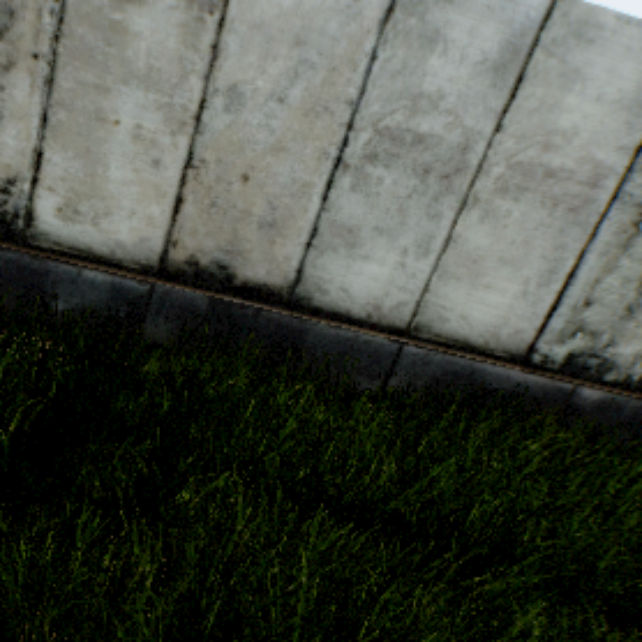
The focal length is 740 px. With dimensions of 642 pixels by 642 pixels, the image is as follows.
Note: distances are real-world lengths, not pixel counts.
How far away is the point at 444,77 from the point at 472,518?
11.4 ft

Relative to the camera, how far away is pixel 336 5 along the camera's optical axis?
238 inches

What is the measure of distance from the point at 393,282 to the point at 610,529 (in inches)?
107

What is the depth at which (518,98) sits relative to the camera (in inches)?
261

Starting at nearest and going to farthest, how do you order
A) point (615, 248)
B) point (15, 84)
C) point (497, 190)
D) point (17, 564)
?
point (17, 564)
point (15, 84)
point (497, 190)
point (615, 248)

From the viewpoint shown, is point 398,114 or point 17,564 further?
point 398,114

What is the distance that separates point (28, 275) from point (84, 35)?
2033 mm

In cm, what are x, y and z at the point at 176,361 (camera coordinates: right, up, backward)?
(-132, -37, -657)

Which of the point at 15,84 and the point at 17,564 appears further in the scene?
the point at 15,84

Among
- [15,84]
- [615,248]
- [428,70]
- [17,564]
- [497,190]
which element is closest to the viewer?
[17,564]

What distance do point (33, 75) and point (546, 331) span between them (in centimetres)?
515

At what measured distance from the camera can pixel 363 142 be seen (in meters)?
6.51

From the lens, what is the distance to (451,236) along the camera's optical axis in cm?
701

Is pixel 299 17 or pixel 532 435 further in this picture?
pixel 532 435

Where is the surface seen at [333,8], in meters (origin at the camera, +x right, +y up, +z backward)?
(0.04, 2.36, -6.06)

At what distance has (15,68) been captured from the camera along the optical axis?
18.7 ft

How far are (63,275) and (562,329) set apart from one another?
4.70m

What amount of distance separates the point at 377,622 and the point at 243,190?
376 cm

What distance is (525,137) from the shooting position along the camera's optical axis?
677 centimetres

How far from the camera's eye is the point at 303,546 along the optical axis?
453 centimetres

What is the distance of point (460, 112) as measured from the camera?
6579 mm

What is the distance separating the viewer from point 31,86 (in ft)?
19.0

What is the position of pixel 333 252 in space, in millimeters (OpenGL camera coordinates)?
(64, 583, -6848)
